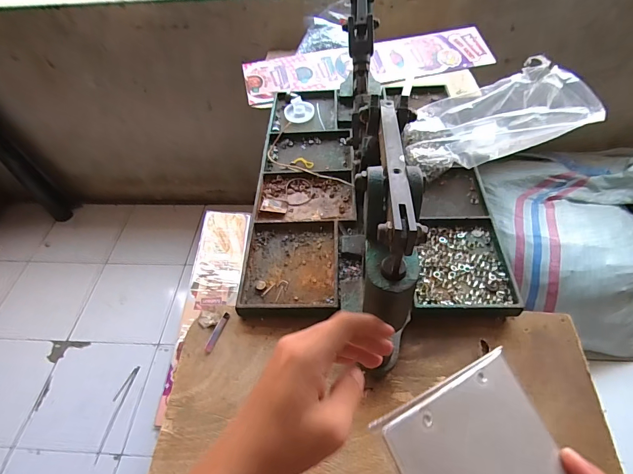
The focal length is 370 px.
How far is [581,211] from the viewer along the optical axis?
1.12 meters

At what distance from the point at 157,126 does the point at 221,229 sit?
2.188 feet

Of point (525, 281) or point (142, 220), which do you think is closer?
point (525, 281)

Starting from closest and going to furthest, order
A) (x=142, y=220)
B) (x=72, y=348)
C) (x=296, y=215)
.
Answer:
(x=296, y=215) < (x=72, y=348) < (x=142, y=220)

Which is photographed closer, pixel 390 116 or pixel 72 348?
pixel 390 116

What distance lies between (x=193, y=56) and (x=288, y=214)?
89.9 cm

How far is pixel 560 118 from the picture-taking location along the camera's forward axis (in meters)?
0.51

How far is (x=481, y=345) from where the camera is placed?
17.64 inches

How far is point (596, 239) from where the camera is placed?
1049 mm

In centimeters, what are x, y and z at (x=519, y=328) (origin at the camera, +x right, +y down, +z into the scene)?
(25.3, 11.4, 46.2)

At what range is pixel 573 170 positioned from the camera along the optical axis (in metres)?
1.21

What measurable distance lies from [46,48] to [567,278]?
5.796 ft

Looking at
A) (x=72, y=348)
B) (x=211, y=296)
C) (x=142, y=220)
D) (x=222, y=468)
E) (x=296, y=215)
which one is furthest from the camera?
(x=142, y=220)

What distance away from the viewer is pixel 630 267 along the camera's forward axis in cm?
101.1

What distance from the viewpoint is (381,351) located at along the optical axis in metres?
0.30

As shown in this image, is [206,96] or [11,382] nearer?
[206,96]

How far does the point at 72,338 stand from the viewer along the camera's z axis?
1320 mm

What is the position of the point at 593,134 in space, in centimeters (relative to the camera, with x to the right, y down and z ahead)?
(101.8, -37.9, 135.9)

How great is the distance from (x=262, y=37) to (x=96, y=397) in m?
1.24

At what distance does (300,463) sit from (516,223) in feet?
3.58

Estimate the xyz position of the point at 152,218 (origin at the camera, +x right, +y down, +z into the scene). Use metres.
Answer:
(-0.722, -0.079, 1.624)

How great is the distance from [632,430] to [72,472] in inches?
63.78

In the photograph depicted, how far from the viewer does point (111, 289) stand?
1458 millimetres
